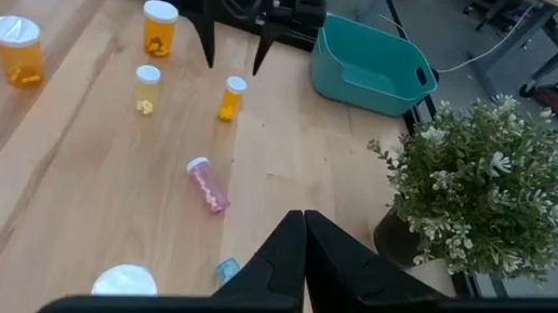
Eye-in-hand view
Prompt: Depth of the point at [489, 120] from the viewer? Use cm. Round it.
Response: 31 cm.

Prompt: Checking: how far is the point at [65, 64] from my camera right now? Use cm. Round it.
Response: 44 cm.

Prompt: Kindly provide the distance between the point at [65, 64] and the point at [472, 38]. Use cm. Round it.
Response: 385 cm.

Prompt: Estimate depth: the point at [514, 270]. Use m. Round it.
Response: 0.29 m.

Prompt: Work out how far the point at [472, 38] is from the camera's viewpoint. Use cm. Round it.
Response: 347 cm.

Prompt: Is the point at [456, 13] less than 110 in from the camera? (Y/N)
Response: N.

